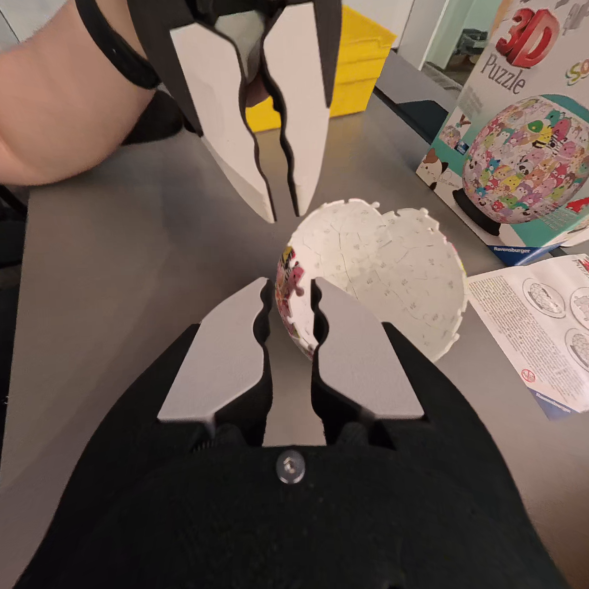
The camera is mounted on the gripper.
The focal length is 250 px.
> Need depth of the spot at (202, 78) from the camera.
11.6 centimeters.
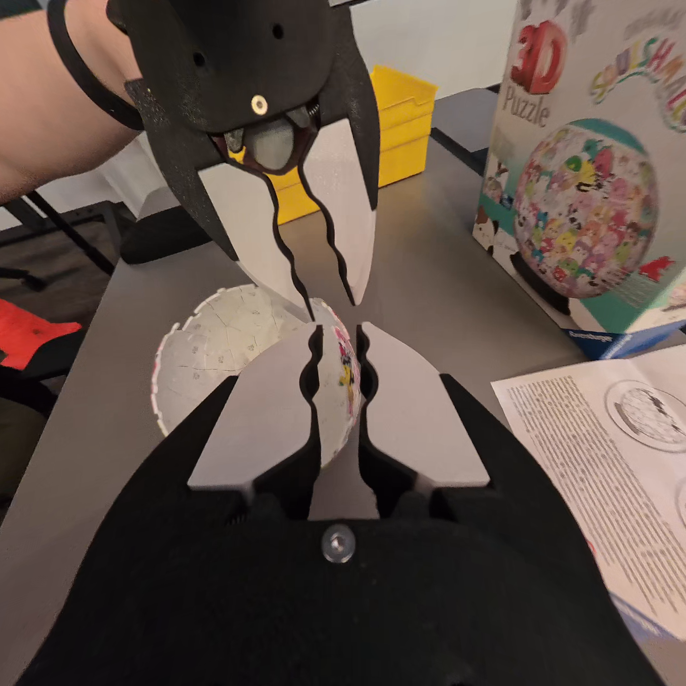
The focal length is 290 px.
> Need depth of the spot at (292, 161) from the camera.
15.7 centimeters.
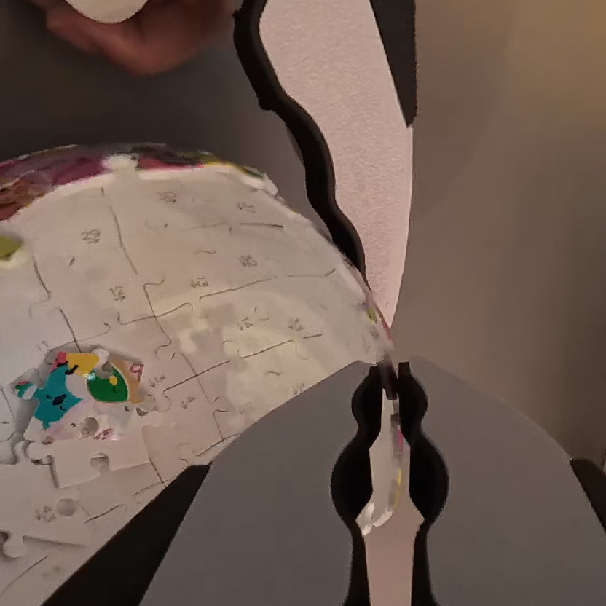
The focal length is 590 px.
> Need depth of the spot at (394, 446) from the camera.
14.6 centimeters.
